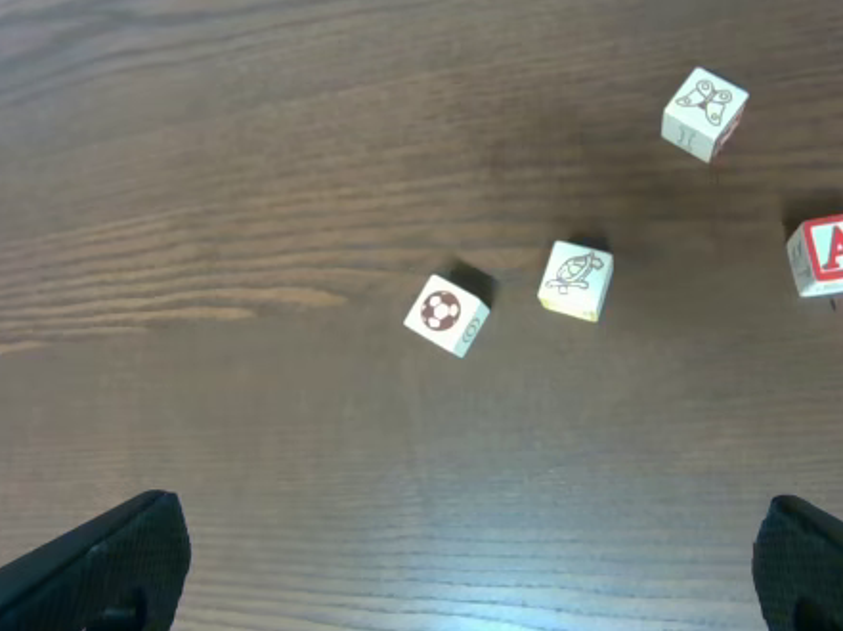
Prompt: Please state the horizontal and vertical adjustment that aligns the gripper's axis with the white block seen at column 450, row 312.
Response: You'd move 8 mm to the left and 70 mm down.

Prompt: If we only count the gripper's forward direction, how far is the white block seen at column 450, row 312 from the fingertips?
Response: I'd say 211 mm.

